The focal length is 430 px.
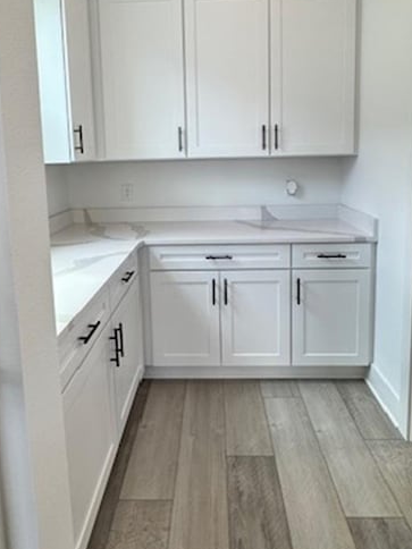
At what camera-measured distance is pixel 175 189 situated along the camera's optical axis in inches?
119

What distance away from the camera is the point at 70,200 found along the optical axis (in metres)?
3.03

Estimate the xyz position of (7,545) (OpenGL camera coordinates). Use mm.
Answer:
(-407, -537, -989)

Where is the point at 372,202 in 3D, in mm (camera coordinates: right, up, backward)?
(953, 426, -2426)

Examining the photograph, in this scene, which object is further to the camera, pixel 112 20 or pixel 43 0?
pixel 112 20

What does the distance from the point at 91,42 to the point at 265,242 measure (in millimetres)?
1646

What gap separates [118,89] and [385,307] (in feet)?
6.72

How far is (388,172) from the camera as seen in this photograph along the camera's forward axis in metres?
2.18

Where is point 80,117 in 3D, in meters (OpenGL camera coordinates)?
(-0.72, 0.91, -2.32)

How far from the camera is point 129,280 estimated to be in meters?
2.29

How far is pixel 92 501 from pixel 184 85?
2.19 meters

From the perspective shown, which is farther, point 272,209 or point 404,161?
point 272,209

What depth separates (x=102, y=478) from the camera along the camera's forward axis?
5.96 ft

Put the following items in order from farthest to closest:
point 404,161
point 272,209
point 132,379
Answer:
point 272,209
point 132,379
point 404,161

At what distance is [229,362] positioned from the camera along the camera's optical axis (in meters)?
2.72

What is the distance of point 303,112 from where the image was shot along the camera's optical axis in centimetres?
258

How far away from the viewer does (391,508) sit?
1.88 m

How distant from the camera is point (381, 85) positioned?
2159 millimetres

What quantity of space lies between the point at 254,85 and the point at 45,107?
49.8 inches

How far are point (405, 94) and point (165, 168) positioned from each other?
163cm

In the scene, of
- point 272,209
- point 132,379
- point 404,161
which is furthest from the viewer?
point 272,209

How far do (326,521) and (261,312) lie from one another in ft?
3.55

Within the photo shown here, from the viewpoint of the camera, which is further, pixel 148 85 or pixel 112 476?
pixel 148 85
